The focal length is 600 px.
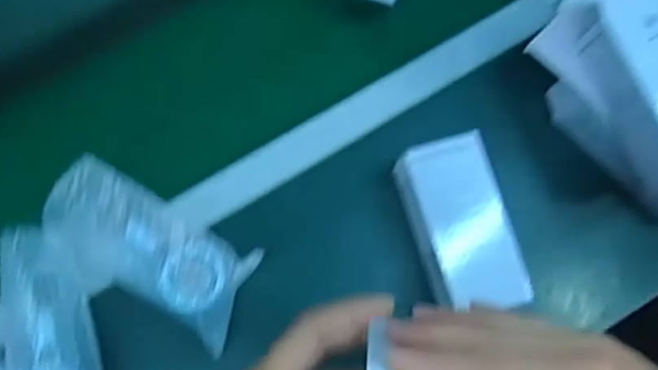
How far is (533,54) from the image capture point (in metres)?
0.593

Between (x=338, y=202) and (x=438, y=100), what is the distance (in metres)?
0.152

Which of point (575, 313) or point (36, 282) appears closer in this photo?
point (36, 282)

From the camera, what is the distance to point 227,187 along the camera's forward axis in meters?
0.619

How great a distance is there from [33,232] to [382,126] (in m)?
0.358

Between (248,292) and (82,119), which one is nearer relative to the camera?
(248,292)

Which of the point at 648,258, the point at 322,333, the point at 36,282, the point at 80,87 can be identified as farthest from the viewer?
the point at 80,87

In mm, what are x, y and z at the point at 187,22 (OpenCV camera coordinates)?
(-158, -181, 658)

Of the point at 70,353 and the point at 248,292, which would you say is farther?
the point at 248,292

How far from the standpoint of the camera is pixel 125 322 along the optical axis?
24.18 inches

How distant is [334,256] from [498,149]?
0.698ft

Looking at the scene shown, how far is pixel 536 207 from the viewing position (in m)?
0.650

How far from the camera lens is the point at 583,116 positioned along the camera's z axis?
59.8 cm

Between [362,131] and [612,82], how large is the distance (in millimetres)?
244

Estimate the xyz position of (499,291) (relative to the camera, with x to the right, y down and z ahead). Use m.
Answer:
(0.154, 0.097, 0.543)

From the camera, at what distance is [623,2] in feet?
1.673

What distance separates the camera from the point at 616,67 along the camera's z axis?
0.526 meters

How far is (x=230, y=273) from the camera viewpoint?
541 millimetres

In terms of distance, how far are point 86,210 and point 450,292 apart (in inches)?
13.48

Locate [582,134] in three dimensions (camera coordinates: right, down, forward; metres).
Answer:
(0.258, -0.051, 0.613)

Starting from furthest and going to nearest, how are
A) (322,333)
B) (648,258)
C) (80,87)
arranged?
(80,87)
(648,258)
(322,333)

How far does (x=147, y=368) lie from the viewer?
2.060 feet

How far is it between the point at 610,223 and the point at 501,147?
13.6 cm
